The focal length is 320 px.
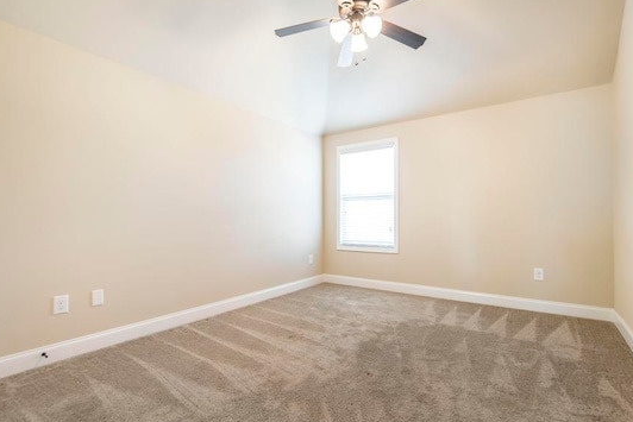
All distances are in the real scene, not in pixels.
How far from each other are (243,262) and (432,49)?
2.98 meters

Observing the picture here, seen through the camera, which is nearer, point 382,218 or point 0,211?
point 0,211

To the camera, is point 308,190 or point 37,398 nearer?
point 37,398

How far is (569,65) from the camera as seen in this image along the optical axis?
2905 mm

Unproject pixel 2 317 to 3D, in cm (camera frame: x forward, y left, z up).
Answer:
(214, 200, -69)

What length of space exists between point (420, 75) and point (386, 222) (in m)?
1.88

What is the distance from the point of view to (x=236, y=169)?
3.58 m

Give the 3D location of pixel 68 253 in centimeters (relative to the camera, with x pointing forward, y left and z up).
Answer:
(240, 179, -31)

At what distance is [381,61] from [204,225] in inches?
101

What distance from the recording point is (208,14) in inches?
104

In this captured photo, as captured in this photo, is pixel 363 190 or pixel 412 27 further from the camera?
pixel 363 190

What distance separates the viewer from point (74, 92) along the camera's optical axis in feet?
7.99

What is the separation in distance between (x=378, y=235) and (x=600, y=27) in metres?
3.02

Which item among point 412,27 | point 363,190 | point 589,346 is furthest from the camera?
point 363,190

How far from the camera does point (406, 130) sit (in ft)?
13.7

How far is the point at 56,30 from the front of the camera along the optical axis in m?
2.30

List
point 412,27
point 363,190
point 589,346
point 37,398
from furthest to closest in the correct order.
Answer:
point 363,190
point 412,27
point 589,346
point 37,398

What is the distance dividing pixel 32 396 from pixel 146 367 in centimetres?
57

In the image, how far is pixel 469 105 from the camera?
3626 millimetres

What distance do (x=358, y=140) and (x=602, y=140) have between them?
2.70 m

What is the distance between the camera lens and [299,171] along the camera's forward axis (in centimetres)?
445

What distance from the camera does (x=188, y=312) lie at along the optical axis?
3.10m

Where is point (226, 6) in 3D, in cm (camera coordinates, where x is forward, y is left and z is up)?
(265, 72, 166)
